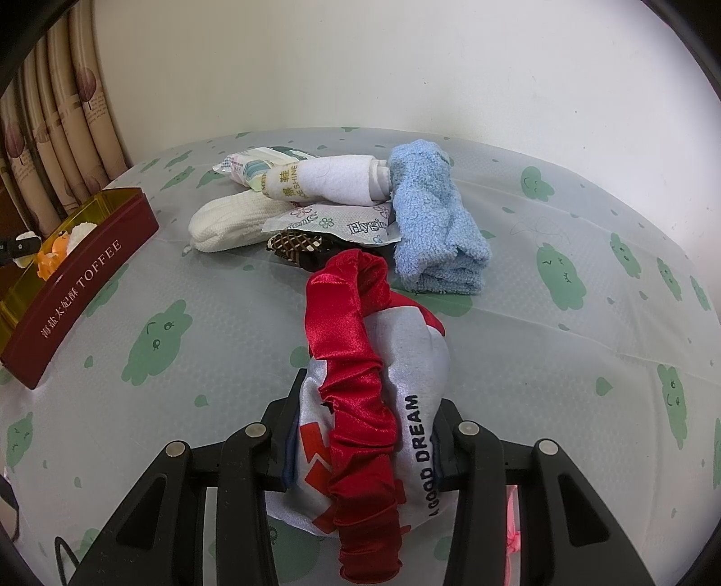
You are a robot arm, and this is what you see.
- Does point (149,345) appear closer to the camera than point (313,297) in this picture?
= No.
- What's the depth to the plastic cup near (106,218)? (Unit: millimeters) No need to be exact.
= No plastic cup in this image.
